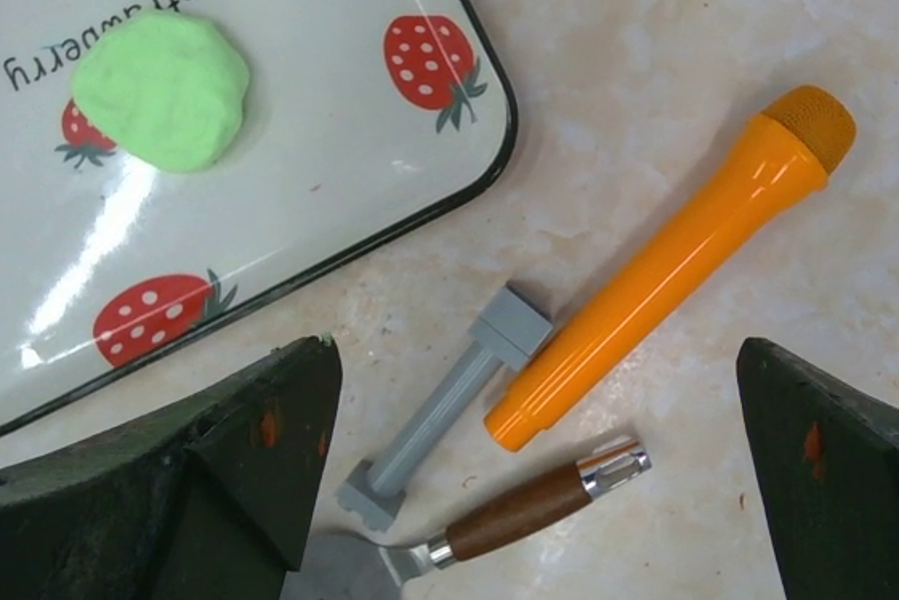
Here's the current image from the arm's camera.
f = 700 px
[request] Does the dough located at (162, 76) sit sideways between the round wooden handle located at (544, 499) and the image's left edge?
A. no
B. yes
[reply] B.
[request] If the robot visits the dough located at (162, 76) first and then the round wooden handle located at (544, 499), which way does it travel between them, left or right?
A. left
B. right
[reply] B.
[request] Taking the top-left corner as the origin, which would have the maximum y pixel coordinate, the dough located at (162, 76) or the round wooden handle located at (544, 499)?
A. the dough
B. the round wooden handle
[reply] B.
[request] If the photo is trimmed a little at a time from the top, which of the dough located at (162, 76) or the round wooden handle located at (544, 499) gets cut off first?
A. the round wooden handle
B. the dough
[reply] B.
[request] If the camera pans right, does the strawberry tray located at (68, 259) leave the frame later or earlier than whatever is at the centre right now?
A. earlier
B. later
[reply] A.
[request] Suppose a fan blew on the strawberry tray located at (68, 259) from the side that faces away from the centre of the picture. Which way would it get pushed, right or left?
A. right
B. left
[reply] A.
